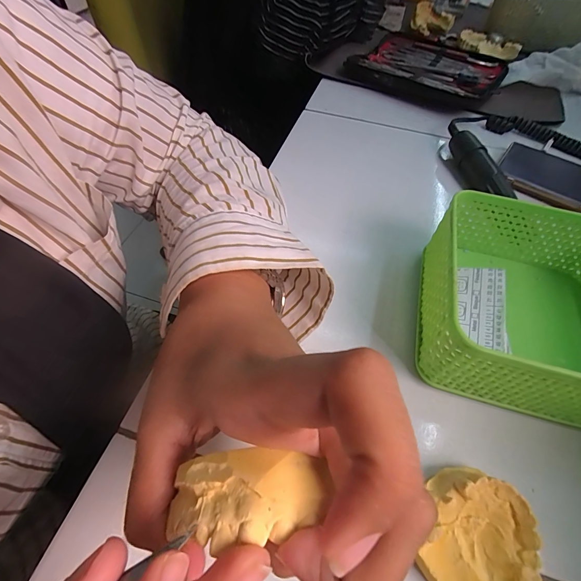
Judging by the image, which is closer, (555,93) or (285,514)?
(285,514)

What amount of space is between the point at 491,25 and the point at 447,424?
0.710 meters

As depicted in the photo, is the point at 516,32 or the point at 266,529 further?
the point at 516,32

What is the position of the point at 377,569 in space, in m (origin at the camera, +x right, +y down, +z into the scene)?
(0.020, 0.065, 0.074)

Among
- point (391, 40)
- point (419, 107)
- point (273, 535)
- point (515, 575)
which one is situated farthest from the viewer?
point (391, 40)

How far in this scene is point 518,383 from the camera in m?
0.173

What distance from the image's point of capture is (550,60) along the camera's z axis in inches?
17.21

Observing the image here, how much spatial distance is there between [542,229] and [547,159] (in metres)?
0.183

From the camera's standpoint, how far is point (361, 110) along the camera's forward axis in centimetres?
47.5

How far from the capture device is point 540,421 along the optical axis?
198 mm

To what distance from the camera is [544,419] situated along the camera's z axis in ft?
0.641

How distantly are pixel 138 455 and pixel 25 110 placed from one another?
177 mm

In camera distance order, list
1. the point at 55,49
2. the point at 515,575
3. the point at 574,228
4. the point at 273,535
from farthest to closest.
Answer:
1. the point at 574,228
2. the point at 55,49
3. the point at 515,575
4. the point at 273,535

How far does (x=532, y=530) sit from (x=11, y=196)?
309 millimetres

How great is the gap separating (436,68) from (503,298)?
1.372ft

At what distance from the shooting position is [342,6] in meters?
0.468

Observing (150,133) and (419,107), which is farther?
(419,107)

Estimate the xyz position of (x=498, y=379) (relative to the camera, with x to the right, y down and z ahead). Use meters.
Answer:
(0.116, 0.049, 0.176)

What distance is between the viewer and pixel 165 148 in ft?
0.822

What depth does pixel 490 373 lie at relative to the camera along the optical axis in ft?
0.569

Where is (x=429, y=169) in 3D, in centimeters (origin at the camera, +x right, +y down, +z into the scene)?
(17.3, -15.0, 39.2)

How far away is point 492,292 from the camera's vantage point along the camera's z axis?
220 millimetres

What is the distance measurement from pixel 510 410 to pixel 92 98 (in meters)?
0.324
